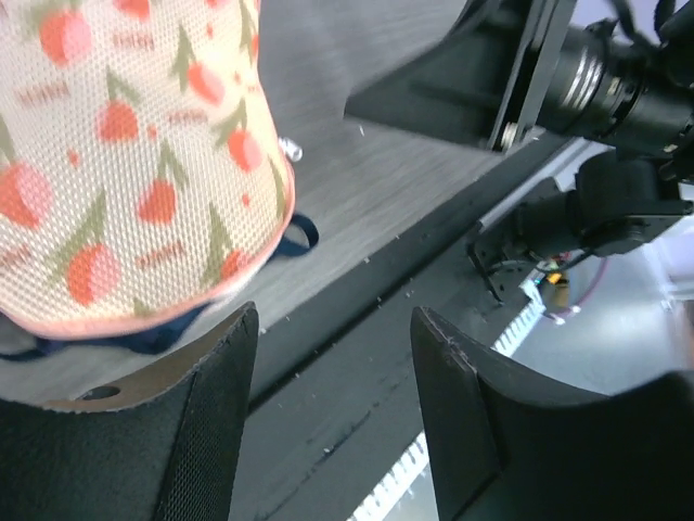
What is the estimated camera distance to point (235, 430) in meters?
0.116

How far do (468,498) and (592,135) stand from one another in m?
0.227

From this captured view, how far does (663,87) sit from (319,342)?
25.8 cm

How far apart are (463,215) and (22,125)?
1.193 ft

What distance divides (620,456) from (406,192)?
347 mm

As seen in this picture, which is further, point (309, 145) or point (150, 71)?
point (309, 145)

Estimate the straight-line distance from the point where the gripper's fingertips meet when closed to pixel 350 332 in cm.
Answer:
17.8

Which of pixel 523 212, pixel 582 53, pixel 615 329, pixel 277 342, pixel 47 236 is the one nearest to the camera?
pixel 47 236

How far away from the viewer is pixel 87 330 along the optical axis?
0.190 m

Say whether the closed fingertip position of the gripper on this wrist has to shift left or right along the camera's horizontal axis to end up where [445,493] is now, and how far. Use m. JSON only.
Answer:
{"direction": "right", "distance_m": 0.028}

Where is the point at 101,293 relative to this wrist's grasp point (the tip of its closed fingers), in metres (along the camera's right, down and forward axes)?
(-0.109, -0.004, 0.042)

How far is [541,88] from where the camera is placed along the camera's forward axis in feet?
0.678

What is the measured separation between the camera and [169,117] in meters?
0.212

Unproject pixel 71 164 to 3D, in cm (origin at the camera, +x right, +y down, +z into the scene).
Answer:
(-12.7, -4.5, 19.3)

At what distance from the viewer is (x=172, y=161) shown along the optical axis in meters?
0.206

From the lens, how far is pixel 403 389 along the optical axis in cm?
33.8

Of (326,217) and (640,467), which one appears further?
(326,217)

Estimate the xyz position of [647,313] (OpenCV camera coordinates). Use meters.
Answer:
(0.425, 0.071, 0.596)

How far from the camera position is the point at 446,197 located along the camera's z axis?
1.344 feet

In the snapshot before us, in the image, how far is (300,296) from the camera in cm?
30.6

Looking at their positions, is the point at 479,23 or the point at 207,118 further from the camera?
the point at 207,118

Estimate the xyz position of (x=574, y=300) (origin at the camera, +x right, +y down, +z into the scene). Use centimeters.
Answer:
(26.6, 4.4, 49.7)

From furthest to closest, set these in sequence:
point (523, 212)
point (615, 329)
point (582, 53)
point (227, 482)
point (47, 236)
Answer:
1. point (615, 329)
2. point (523, 212)
3. point (582, 53)
4. point (47, 236)
5. point (227, 482)

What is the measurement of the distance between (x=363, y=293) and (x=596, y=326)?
345 millimetres

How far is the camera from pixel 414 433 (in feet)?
1.103

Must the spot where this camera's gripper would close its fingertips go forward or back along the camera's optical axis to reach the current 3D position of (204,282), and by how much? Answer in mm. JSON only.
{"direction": "forward", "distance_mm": 55}

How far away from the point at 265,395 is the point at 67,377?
0.375ft
